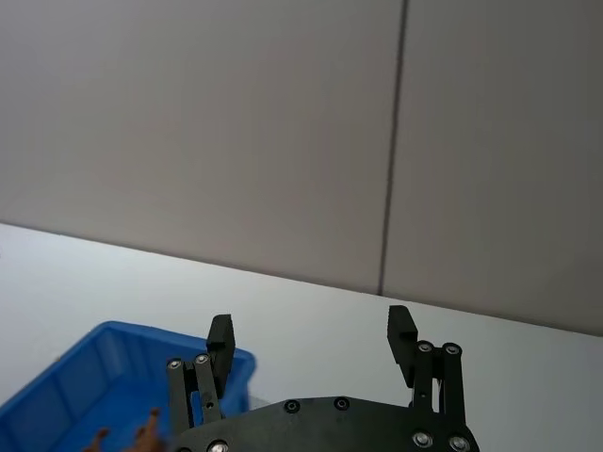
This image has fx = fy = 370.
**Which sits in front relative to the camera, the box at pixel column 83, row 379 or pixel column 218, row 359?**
pixel column 218, row 359

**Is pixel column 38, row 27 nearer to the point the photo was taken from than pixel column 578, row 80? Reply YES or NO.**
NO

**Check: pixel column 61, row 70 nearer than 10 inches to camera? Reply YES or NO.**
NO

